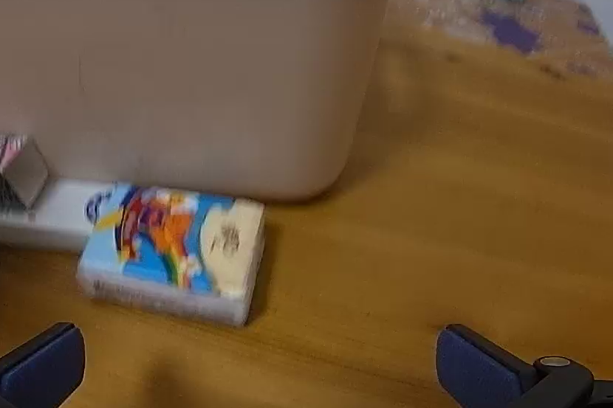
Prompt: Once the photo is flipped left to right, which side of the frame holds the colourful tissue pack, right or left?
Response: right

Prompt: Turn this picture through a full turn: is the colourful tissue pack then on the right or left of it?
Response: left

